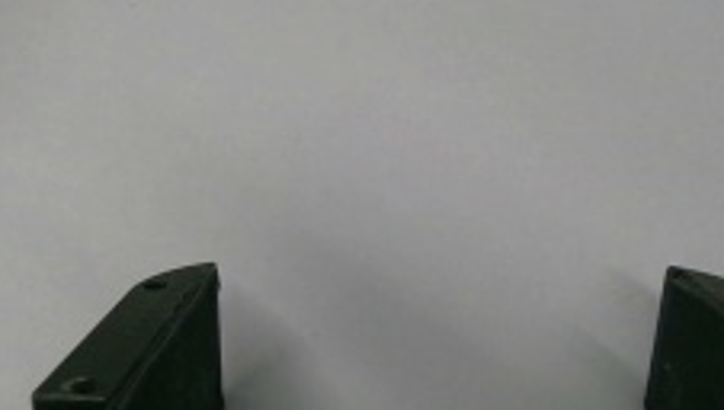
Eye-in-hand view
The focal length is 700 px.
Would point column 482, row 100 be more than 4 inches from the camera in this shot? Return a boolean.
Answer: True
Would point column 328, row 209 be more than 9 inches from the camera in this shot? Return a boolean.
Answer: False
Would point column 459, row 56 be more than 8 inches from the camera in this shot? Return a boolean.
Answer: False
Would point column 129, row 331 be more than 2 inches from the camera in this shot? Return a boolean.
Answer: True
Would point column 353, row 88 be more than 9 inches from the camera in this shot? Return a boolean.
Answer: False
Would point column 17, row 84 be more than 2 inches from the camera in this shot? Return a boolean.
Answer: True
